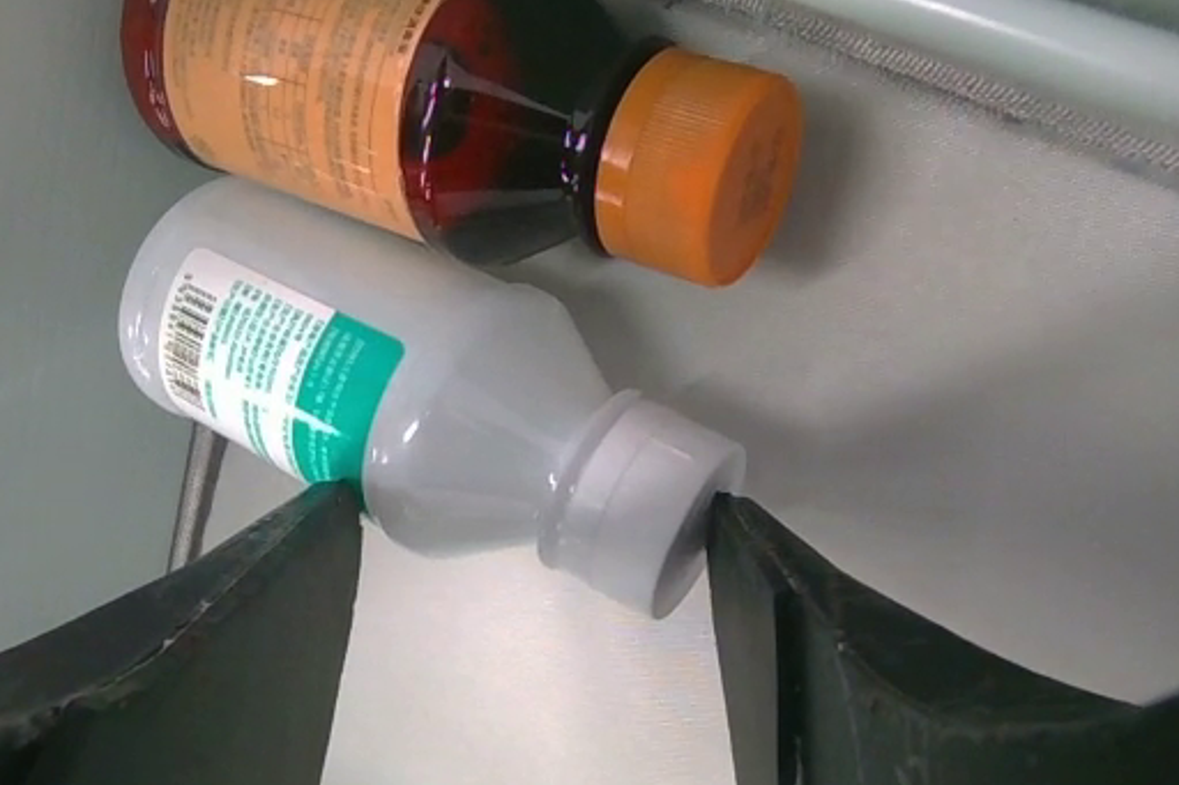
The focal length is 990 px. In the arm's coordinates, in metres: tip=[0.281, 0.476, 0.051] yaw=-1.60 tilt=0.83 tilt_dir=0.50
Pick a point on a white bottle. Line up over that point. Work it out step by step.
White bottle: at (394, 371)
Spot straight below the gripper: (530, 509)
Gap right in the image ≈ -0.012 m
Gap up in the image ≈ 0.023 m
Image right, in the arm's axes = (cos(yaw), sin(yaw)) = (cos(-1.60), sin(-1.60)) = (-0.029, -1.000)
Image up, in the arm's axes = (-sin(yaw), cos(yaw)) = (1.000, -0.029)
Move = gap right · image right + gap up · image up = -0.012 · (-0.029, -1.000) + 0.023 · (1.000, -0.029) = (0.023, 0.011) m
Target = tip + move = (0.281, 0.476) + (0.023, 0.011) = (0.304, 0.487) m
Length of the move = √(0.023² + 0.011²) = 0.025 m
Lined up to begin with (within 0.02 m)? 0.025 ≥ 0.02, so no
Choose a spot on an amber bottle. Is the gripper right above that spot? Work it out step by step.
Amber bottle: at (394, 72)
Spot straight below the gripper: (530, 509)
Gap right in the image ≈ -0.007 m
Gap up in the image ≈ 0.062 m
Image right, in the arm's axes = (cos(yaw), sin(yaw)) = (cos(-1.60), sin(-1.60)) = (-0.029, -1.000)
Image up, in the arm's axes = (-sin(yaw), cos(yaw)) = (1.000, -0.029)
Move = gap right · image right + gap up · image up = -0.007 · (-0.029, -1.000) + 0.062 · (1.000, -0.029) = (0.062, 0.005) m
Target = tip + move = (0.281, 0.476) + (0.062, 0.005) = (0.343, 0.481) m
Length of the move = √(0.062² + 0.005²) = 0.062 m
Lined up (within 0.02 m)? 0.062 ≥ 0.02, so no
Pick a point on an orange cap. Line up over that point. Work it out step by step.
Orange cap: at (705, 130)
Spot straight below the gripper: (530, 509)
Gap right in the image ≈ 0.031 m
Gap up in the image ≈ 0.054 m
Image right, in the arm's axes = (cos(yaw), sin(yaw)) = (cos(-1.60), sin(-1.60)) = (-0.029, -1.000)
Image up, in the arm's axes = (-sin(yaw), cos(yaw)) = (1.000, -0.029)
Move = gap right · image right + gap up · image up = 0.031 · (-0.029, -1.000) + 0.054 · (1.000, -0.029) = (0.053, -0.033) m
Target = tip + move = (0.281, 0.476) + (0.053, -0.033) = (0.334, 0.443) m
Length of the move = √(0.053² + (-0.033)²) = 0.062 m
Lined up to begin with (within 0.02 m)? 0.062 ≥ 0.02, so no
